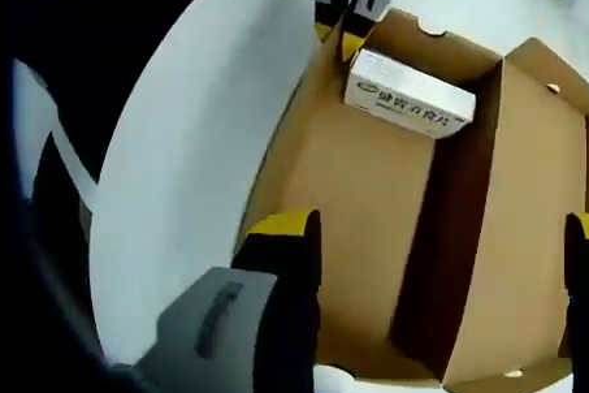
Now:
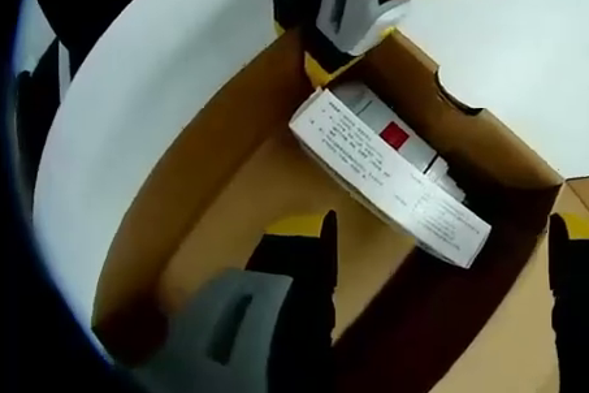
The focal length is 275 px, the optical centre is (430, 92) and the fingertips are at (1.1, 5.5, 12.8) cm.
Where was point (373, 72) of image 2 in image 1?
[379, 36]
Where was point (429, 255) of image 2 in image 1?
[447, 137]
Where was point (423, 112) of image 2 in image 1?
[414, 48]
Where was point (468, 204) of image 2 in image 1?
[457, 86]
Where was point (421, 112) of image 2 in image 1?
[413, 49]
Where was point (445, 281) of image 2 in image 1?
[462, 143]
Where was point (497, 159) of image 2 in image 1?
[462, 59]
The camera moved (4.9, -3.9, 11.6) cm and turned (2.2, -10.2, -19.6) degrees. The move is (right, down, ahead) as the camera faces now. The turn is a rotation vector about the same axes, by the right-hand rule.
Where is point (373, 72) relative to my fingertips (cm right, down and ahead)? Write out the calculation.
In image 1: (379, 36)
Lens distortion: small
With the camera's turn undone = (379, 36) rotated by (-2.2, 10.2, 19.6) degrees = (447, 42)
Parallax in x = 447 - 373 = 74 px
Pixels from centre = 447 - 430 = 17 px
Depth = (focal length * move right - pixels from centre * move ahead) / parallax = (275 * 4.9 - 17 * 11.6) / 74 = (1347.5 - 197.2) / 74 = 1150.3 / 74 = 15.5 cm
Right of the camera = (x - centre x) * depth / focal length = (373 - 430) * 15.5 / 275 = -3.2 cm
Down from the camera = (y - centre y) * depth / focal length = (72 - 92) * 15.5 / 275 = -1.1 cm
From the fingertips = (right, down, depth) - fingertips = (-3.2, -1.1, 15.5) - (1.1, 5.5, 12.8) = (-4.3, -6.6, 2.7) cm
Is that point where the fingertips would close? no
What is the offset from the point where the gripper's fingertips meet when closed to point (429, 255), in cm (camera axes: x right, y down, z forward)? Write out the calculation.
In image 1: (447, 137)
Lens distortion: too large to triangulate
Depth: about 16.8 cm
Right of the camera: about 0.0 cm
Down from the camera: about 11.4 cm
From the fingertips = (right, down, depth) - fingertips = (0.0, 11.4, 16.8) - (1.1, 5.5, 12.8) = (-1.1, 5.9, 4.0) cm
Is that point where the fingertips would close? no
